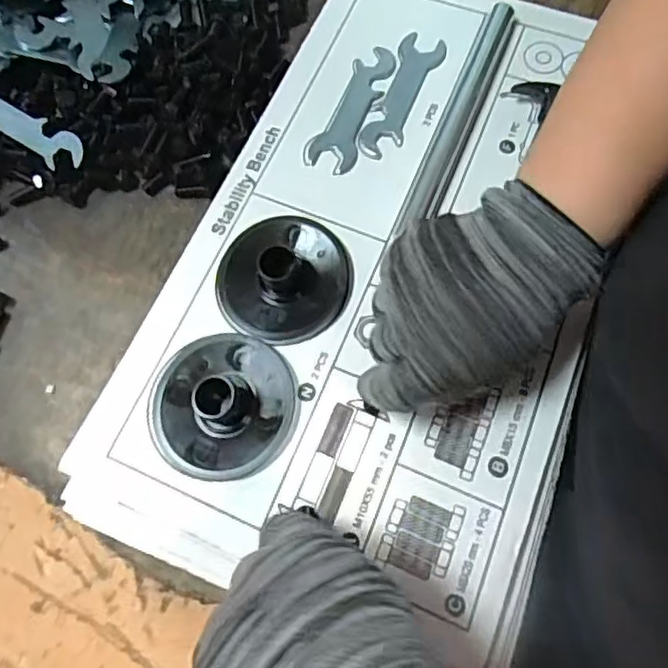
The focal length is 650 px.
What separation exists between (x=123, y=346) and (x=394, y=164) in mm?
191

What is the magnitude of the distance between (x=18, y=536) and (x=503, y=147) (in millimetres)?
340

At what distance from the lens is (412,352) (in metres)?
0.28

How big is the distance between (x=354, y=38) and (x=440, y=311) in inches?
9.04

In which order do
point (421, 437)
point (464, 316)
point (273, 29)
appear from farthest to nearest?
point (273, 29), point (421, 437), point (464, 316)

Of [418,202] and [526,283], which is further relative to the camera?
[418,202]

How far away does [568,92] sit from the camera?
0.29 metres

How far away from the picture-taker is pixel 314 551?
258 mm

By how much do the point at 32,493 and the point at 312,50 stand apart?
307 millimetres

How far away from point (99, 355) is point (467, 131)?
0.26 metres

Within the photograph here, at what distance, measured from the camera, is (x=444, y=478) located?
13.04 inches

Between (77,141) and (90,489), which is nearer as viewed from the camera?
(90,489)

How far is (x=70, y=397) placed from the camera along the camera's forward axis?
37.8cm

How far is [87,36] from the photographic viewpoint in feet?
1.36

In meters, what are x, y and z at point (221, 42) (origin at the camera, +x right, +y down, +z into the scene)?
(-0.074, -0.191, 0.402)

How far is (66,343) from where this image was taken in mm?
387

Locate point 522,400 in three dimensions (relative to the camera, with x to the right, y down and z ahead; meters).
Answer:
(0.097, 0.032, 0.334)

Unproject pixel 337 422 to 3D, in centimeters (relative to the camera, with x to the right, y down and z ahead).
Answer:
(0.3, 4.3, 34.3)

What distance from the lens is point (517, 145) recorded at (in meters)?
0.37

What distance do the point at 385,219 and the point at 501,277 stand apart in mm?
114

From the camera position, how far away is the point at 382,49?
40.0cm

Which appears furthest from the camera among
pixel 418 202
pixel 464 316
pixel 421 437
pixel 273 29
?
pixel 273 29

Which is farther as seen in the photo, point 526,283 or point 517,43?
point 517,43
